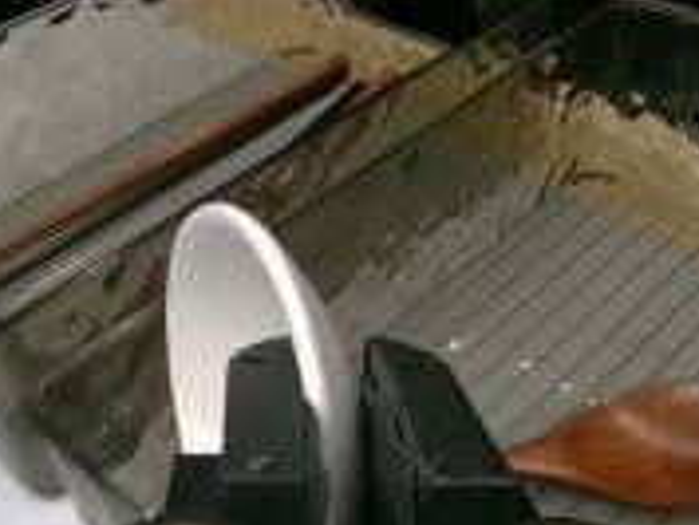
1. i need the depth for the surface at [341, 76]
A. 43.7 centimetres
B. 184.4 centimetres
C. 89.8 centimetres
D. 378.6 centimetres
A.
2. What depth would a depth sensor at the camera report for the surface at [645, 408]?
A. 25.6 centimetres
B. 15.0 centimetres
A.
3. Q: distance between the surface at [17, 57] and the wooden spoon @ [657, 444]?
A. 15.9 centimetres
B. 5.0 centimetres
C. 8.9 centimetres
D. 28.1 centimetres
D.
